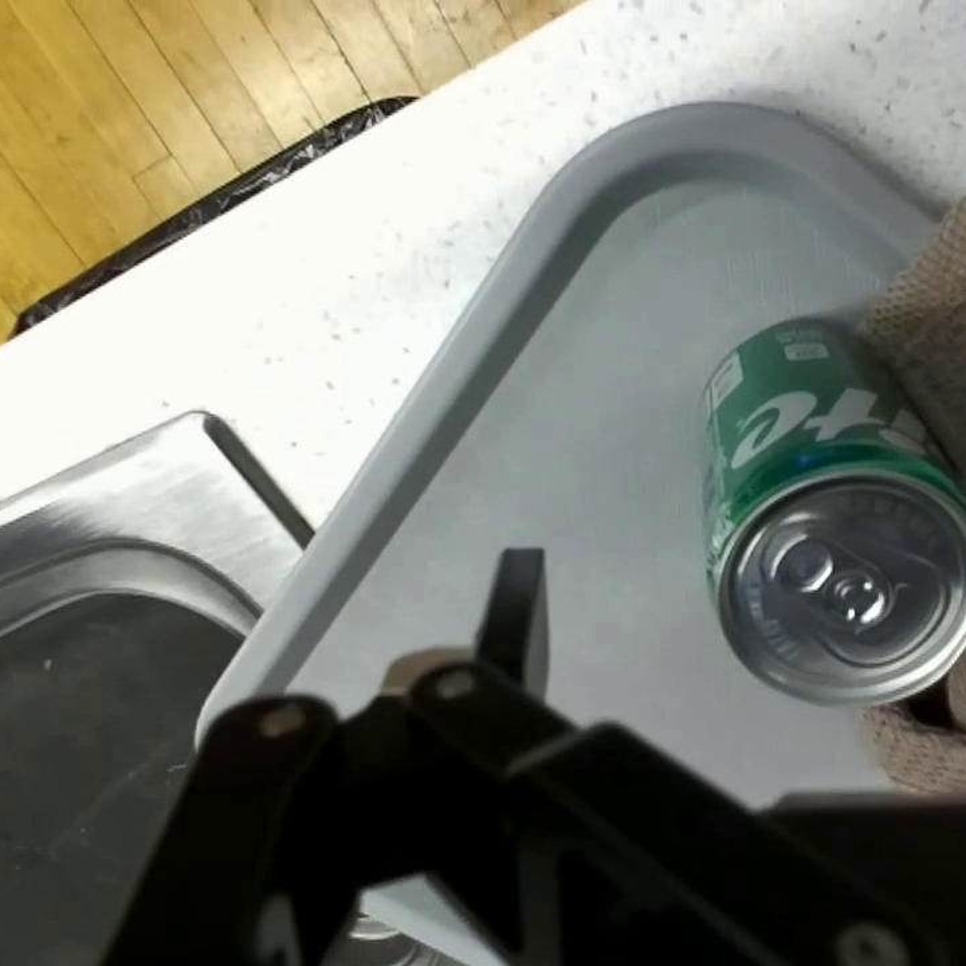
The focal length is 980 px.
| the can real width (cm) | 5.0 |
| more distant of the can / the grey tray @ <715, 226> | grey tray |
